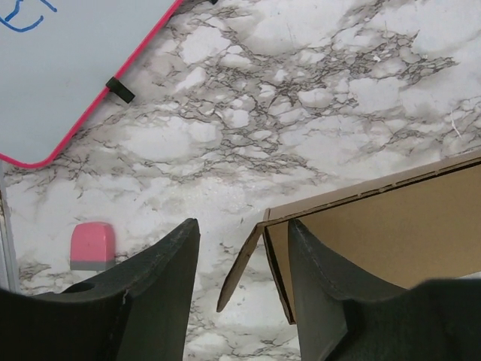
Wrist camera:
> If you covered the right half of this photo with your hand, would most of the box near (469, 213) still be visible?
no
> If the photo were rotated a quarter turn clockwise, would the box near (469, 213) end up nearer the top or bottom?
bottom
